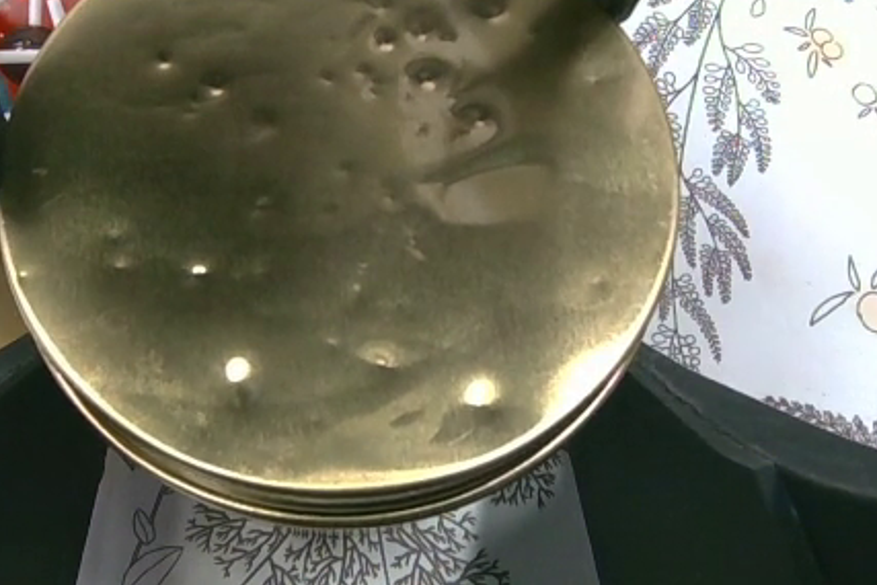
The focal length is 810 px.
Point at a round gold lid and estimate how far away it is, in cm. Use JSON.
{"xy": [341, 189], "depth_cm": 9.4}
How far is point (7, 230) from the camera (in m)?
0.093
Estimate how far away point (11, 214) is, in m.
0.094
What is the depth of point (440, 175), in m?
0.094
